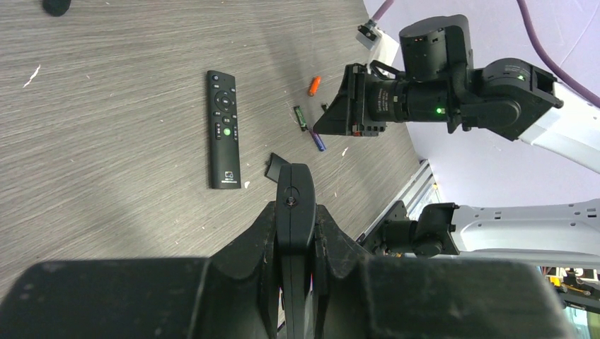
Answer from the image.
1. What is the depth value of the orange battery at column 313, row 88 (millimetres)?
528
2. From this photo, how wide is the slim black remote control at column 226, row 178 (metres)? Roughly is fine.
0.04
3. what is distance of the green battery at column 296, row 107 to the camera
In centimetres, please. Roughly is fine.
50
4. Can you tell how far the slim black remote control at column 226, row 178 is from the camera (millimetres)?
373
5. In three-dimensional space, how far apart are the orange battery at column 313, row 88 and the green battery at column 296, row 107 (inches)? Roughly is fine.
2
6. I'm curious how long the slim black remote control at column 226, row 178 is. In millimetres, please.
150
